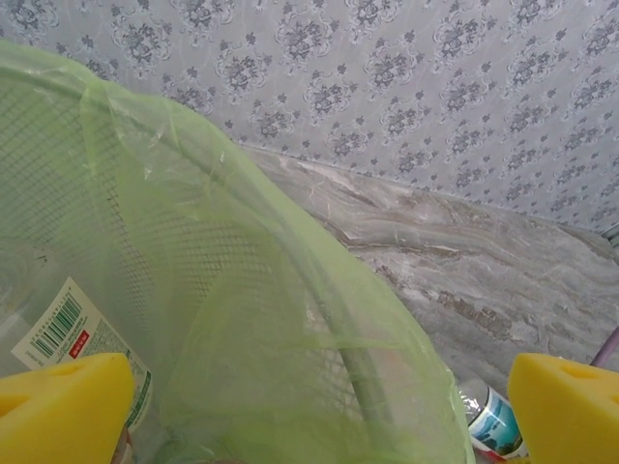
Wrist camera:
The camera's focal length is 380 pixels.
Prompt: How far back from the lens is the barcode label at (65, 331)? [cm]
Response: about 16.8 centimeters

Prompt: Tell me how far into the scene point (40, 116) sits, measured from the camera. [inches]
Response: about 5.0 inches

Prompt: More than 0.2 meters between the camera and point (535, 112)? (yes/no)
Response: yes

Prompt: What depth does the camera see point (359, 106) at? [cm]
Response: about 52.3 centimeters

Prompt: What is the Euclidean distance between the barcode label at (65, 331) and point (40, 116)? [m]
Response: about 0.095 meters

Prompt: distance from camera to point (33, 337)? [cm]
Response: about 15.3 centimeters

